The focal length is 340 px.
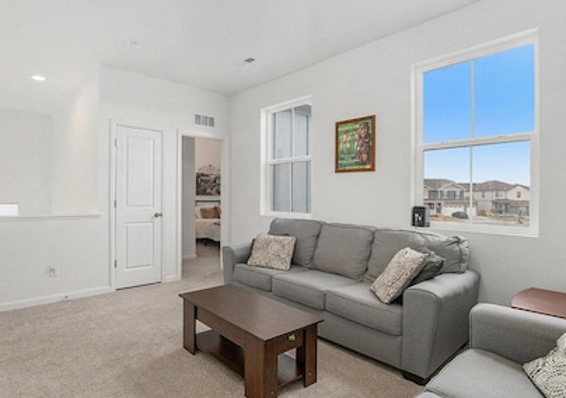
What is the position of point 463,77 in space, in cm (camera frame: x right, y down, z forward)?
(150, -103, 326)

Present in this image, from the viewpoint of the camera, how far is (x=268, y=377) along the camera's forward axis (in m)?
1.86

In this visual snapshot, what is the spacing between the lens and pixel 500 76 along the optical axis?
3.07 metres

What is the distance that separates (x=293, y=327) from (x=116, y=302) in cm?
250

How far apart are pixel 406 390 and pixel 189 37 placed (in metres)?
3.45

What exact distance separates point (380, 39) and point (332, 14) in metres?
0.74

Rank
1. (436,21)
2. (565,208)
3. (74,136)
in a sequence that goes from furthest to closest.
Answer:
(74,136), (436,21), (565,208)

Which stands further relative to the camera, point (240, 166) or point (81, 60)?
point (240, 166)

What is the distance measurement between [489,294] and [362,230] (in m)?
1.10

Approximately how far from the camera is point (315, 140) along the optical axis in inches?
164

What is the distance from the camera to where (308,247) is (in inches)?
142

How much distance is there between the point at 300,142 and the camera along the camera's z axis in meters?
4.54

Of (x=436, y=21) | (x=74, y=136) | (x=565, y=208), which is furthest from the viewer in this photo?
(x=74, y=136)

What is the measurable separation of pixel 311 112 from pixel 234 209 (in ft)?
6.27

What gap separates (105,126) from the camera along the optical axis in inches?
154

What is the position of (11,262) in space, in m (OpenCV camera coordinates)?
(-2.86, 0.67, 3.15)

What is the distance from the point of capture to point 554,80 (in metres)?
2.74

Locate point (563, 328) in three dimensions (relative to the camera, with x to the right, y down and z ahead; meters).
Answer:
(1.19, 0.57, 1.64)

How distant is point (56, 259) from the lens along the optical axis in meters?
3.49

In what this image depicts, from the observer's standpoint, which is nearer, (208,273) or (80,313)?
(80,313)

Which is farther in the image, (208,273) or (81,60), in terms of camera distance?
(208,273)

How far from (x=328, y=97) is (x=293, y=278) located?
7.03 feet

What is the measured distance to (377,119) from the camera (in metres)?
3.63
